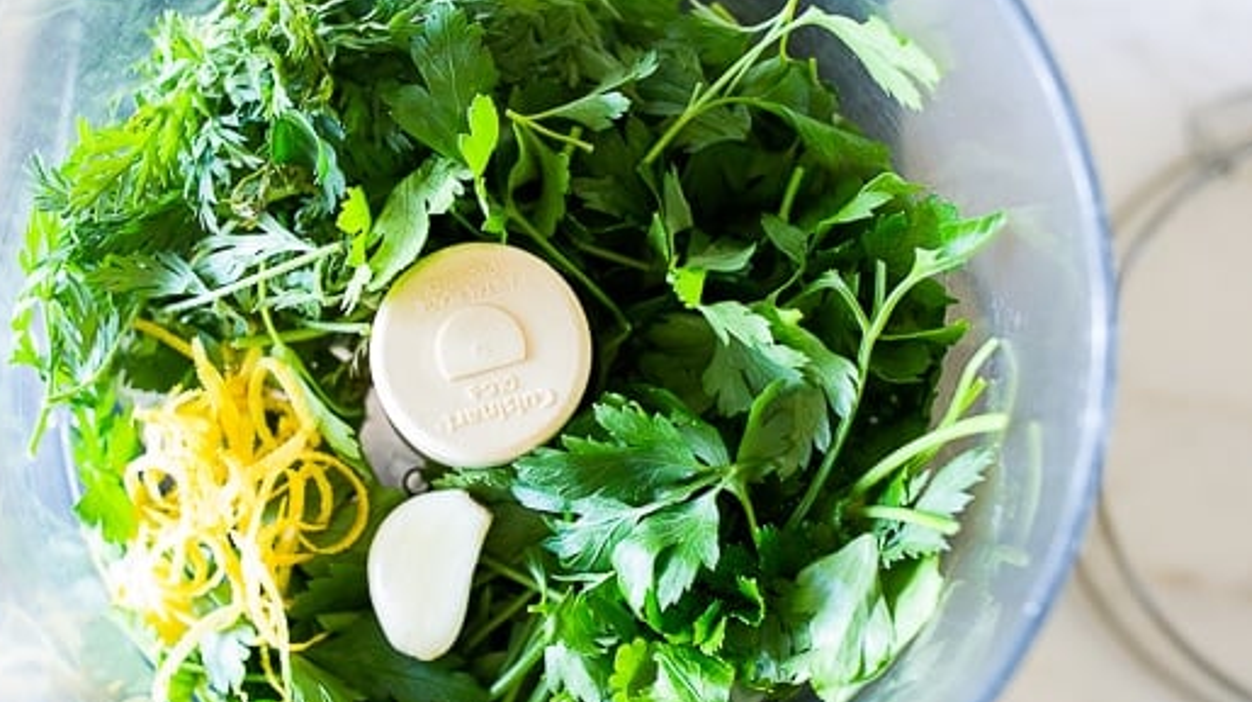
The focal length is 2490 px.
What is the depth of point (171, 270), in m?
0.51
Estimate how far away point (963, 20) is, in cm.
49.9
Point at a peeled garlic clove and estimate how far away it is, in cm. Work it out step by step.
Pixel: (426, 569)
Edges: (407, 654), (446, 489)
Apparent size = √((446 - 407)² + (654 - 489)²) = 170 px
Actual size ≈ 3.5 cm
Depth = focal length × actual size / apparent size = 2490 × 3.5 / 170 = 51.3 cm
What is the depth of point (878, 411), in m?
0.51
